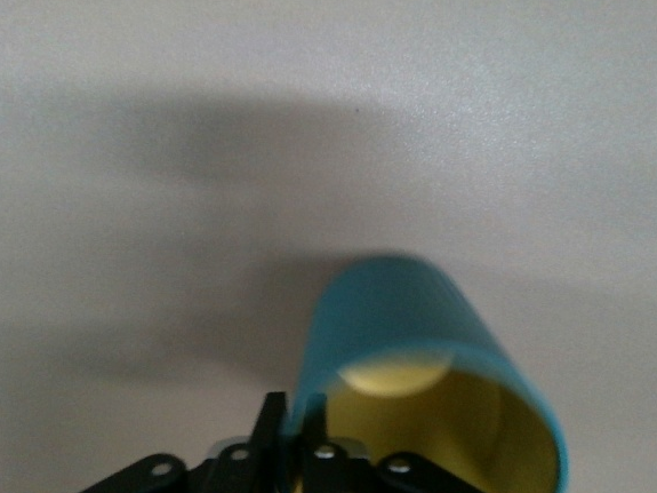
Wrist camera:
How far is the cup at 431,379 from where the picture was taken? About 213 mm.
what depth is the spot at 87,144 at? About 193 mm.
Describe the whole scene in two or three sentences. A blue cup with a yellow inside is at the bottom of the view, with its open end facing the camera. Black gripper fingers with metal screws are right by its rim. The background is a plain light grey surface with soft shadows on it.
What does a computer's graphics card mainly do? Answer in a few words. Renders images for the display
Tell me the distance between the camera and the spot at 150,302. About 210 mm.
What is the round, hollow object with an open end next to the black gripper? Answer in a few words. A cup
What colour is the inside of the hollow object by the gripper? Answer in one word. Yellow
